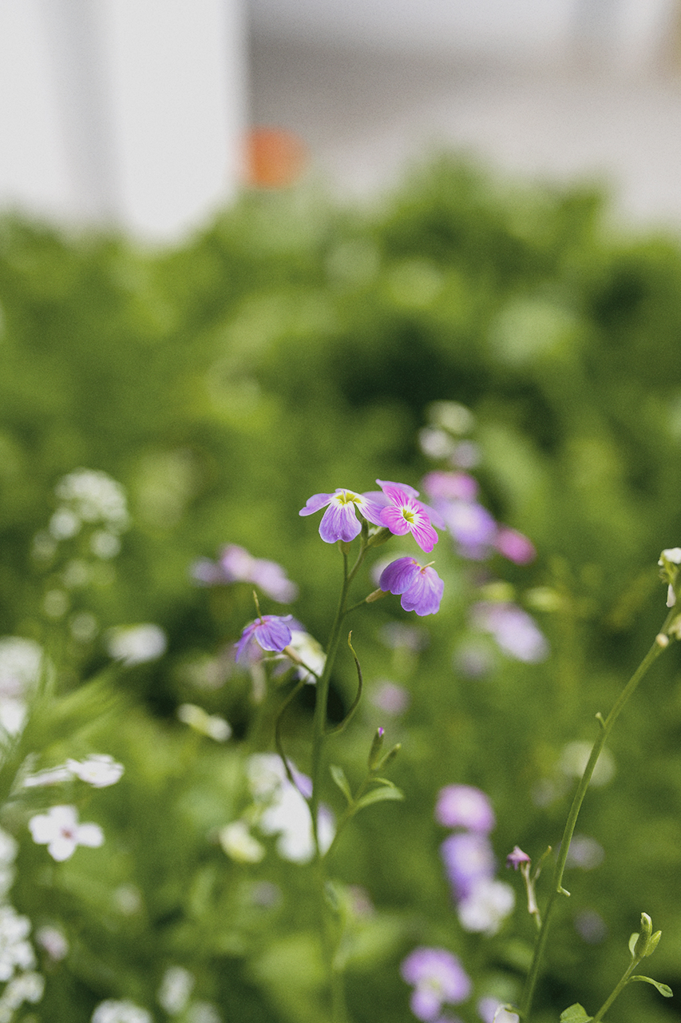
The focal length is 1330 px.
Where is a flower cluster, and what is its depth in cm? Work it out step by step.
Position in the image: (473, 859)
Opposite edges: (456, 785), (488, 933)
Apparent size = √((488 − 456)² + (933 − 785)²) = 151 px
True size ≈ 4.2 cm
Distance = focal length × true size ÷ apparent size = 1330 × 4.2 ÷ 151 = 37.0 cm
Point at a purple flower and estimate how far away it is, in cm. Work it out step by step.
Position in the image: (246, 573)
Opposite edges: (195, 562), (297, 587)
Apparent size = √((297 − 195)² + (587 − 562)²) = 105 px
True size ≈ 2.7 cm
Distance = focal length × true size ÷ apparent size = 1330 × 2.7 ÷ 105 = 34.2 cm
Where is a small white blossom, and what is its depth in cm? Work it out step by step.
Position in the image: (64, 832)
Opposite edges: (29, 825), (103, 840)
Apparent size = √((103 − 29)² + (840 − 825)²) = 76 px
True size ≈ 1.7 cm
Distance = focal length × true size ÷ apparent size = 1330 × 1.7 ÷ 76 = 29.8 cm
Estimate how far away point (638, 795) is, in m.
0.443
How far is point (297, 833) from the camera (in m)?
0.365
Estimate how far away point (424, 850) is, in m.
0.429
